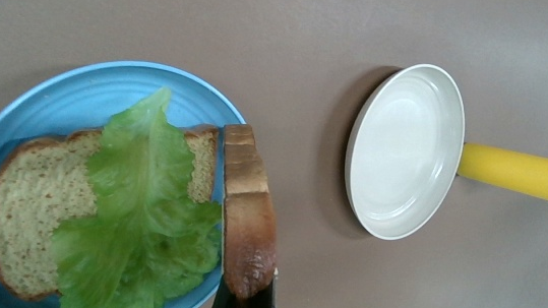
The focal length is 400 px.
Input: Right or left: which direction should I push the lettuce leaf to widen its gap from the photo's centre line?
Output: Left
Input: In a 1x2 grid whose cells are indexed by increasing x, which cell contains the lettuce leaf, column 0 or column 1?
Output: Column 0
